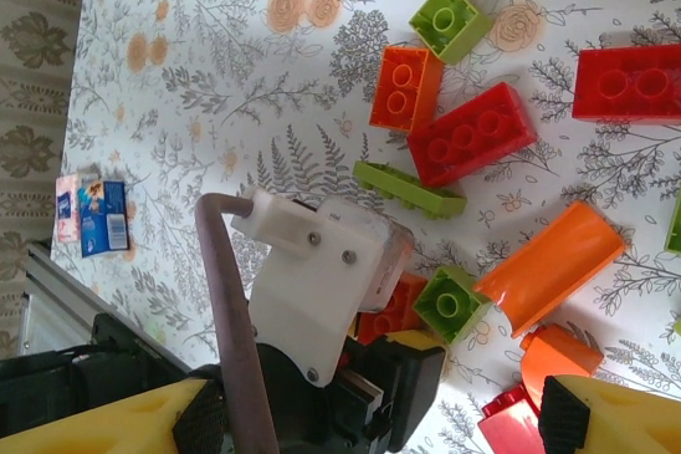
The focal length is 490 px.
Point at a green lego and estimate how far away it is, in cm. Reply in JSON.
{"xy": [449, 23], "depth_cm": 27.9}
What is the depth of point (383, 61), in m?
0.290
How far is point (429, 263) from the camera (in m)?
0.298
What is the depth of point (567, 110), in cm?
25.1
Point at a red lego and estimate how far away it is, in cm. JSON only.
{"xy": [630, 85], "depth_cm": 21.5}
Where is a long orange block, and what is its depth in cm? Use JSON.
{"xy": [528, 284], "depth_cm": 23.7}
